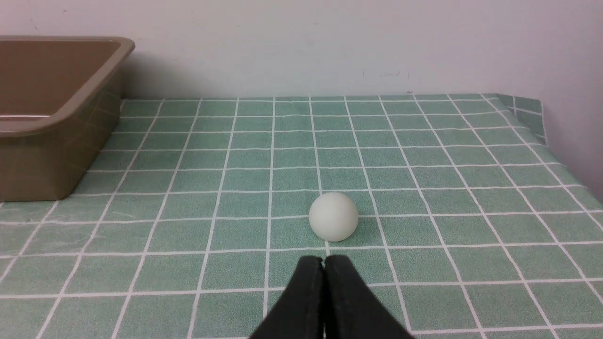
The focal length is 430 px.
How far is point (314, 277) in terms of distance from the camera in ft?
0.328

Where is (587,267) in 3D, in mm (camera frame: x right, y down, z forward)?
(218, 71, 337)

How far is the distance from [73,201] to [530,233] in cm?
40.9

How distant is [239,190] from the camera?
0.413 metres

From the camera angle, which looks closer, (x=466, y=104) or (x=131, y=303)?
(x=131, y=303)

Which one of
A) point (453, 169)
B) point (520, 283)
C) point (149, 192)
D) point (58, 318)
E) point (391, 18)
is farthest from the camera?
point (391, 18)

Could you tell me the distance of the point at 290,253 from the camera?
1.127ft

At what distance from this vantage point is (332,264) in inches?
4.26

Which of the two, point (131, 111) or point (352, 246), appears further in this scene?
point (131, 111)

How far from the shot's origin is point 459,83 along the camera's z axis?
604 millimetres

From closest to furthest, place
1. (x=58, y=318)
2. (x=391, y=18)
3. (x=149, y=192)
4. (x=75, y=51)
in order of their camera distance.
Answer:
1. (x=58, y=318)
2. (x=149, y=192)
3. (x=75, y=51)
4. (x=391, y=18)

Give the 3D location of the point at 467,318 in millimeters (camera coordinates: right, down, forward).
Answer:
(107, 98, 295)

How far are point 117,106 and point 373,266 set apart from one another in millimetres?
360

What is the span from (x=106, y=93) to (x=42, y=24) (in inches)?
6.29

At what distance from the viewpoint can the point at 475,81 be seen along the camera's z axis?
1.979ft

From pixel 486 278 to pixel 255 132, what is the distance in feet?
0.990

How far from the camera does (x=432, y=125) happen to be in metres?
0.534

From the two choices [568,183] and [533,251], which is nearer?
[533,251]

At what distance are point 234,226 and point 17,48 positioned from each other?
349 mm

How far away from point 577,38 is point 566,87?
72 mm

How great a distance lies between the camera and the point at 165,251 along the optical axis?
343 millimetres

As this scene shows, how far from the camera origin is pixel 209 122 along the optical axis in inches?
20.83

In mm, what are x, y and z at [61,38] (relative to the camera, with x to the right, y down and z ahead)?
(-286, -159, 492)
